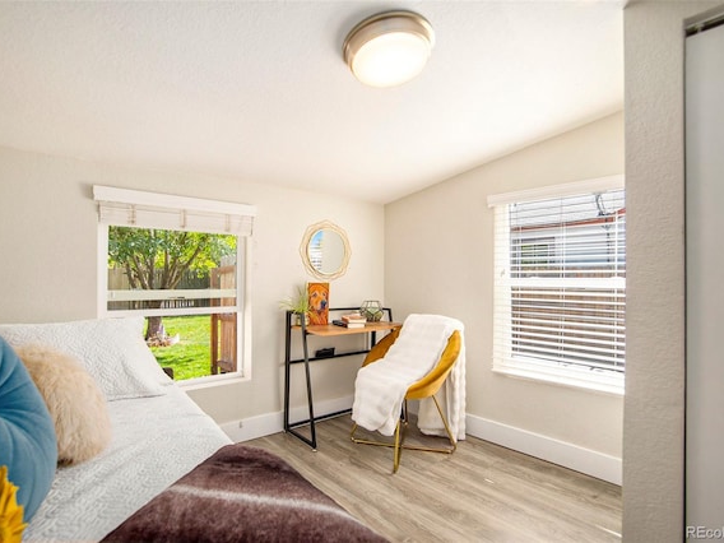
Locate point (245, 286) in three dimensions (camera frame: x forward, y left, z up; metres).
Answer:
(3.04, 0.95, -0.12)

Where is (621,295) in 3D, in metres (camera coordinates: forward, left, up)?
(2.43, -1.69, -0.15)

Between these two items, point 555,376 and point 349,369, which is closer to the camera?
point 555,376

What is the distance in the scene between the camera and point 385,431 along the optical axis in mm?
2516

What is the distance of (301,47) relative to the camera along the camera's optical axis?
1600 millimetres

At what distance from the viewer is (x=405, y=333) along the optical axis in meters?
3.18

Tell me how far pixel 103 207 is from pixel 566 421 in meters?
3.41

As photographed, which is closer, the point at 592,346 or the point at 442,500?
the point at 442,500

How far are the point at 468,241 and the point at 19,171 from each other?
3086 millimetres

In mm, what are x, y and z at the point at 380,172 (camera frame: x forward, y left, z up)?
(3071, -152, 815)

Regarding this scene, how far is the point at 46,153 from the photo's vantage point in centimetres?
219

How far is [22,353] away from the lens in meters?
1.24

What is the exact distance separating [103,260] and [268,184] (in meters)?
1.31

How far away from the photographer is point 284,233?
126 inches

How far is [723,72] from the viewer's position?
1267 mm

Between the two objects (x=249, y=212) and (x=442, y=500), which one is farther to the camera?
(x=249, y=212)

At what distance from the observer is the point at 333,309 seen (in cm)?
348

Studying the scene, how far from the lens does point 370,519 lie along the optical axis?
6.49 ft

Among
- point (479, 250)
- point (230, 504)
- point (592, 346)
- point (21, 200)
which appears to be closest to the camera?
point (230, 504)

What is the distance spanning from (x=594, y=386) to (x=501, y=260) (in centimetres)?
110

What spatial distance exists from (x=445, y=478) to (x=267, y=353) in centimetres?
163

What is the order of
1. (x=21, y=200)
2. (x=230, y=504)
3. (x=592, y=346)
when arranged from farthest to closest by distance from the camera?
1. (x=592, y=346)
2. (x=21, y=200)
3. (x=230, y=504)

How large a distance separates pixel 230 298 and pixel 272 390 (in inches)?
33.2
